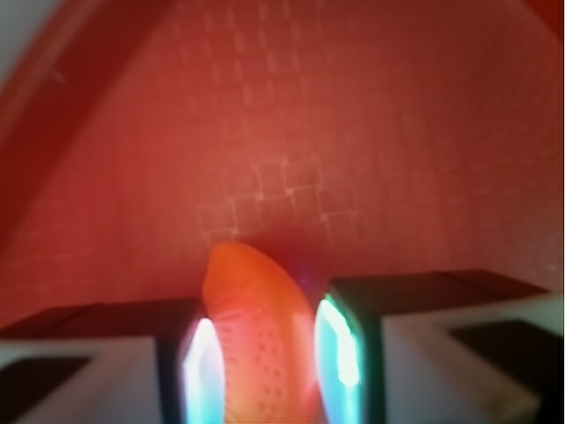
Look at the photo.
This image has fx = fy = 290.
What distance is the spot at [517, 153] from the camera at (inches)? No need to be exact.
3 in
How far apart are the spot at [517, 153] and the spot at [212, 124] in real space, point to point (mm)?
100 mm
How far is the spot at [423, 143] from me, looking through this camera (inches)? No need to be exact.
4 in
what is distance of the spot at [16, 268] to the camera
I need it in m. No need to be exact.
0.09 m
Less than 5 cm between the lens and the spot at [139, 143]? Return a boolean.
False
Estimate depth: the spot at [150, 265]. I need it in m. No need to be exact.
0.09 m
